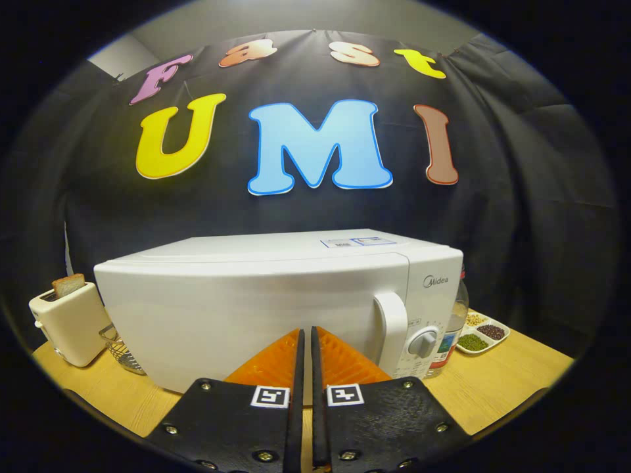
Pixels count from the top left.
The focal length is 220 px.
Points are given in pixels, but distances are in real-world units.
distance the point at (231, 349) and the point at (455, 324)
Approx. 10.8 inches
Could you work out the distance between the point at (420, 301) and the point at (385, 148)?
Approx. 18.7 inches
Depth of the point at (385, 148) from the viewer?
Approx. 19.7 inches
Which sits in front relative to the camera, the point at (420, 301) or the point at (455, 324)?
The point at (420, 301)
So how far away from us is the point at (447, 157) in this picture?
Approx. 20.3 inches
Between the point at (231, 349) and the point at (190, 163), which is nearer the lens?
The point at (231, 349)
does the point at (255, 330) exceed 3 inches in distance from the camera
Yes
